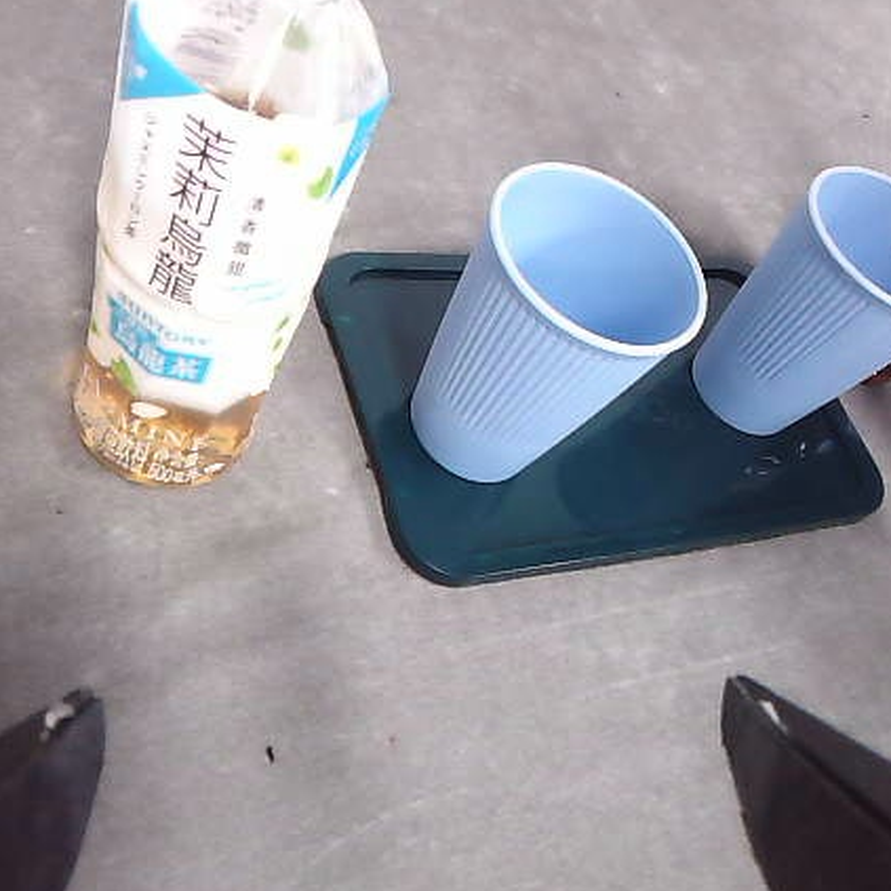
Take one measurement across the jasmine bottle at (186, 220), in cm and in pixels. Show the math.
Actual size ≈ 6.3 cm
Edge pixels: (97, 208), (331, 240)
Size in the image = √((331 − 97)² + (240 − 208)²) = 236 px
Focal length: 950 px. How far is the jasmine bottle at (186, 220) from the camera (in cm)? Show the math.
Distance = focal length × actual size / size in the image = 950 × 6.3 / 236 = 25.4 cm
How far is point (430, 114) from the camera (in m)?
0.51
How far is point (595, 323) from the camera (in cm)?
38.0
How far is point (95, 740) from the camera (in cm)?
12.1
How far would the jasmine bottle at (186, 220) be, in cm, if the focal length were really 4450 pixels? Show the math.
Distance = focal length × actual size / size in the image = 4450 × 6.3 / 236 = 118.8 cm
